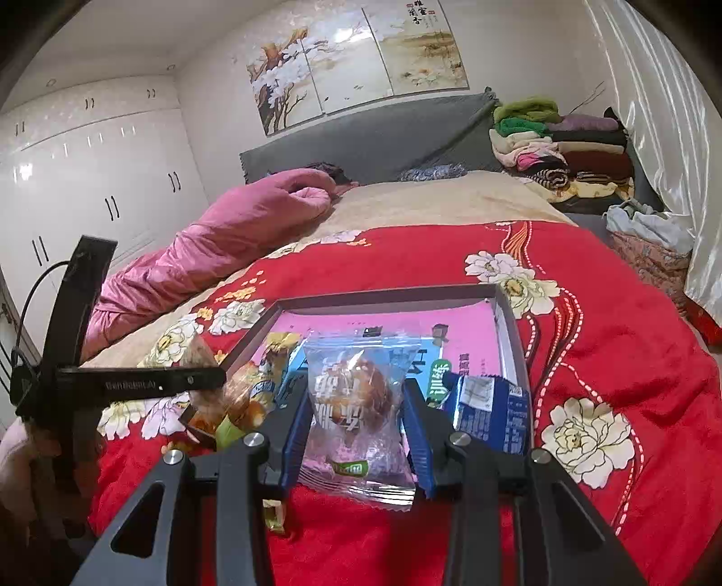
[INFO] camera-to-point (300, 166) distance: 200.1cm
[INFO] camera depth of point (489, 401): 14.3cm
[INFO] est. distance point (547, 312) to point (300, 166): 223.4cm
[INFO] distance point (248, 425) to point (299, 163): 226.7cm
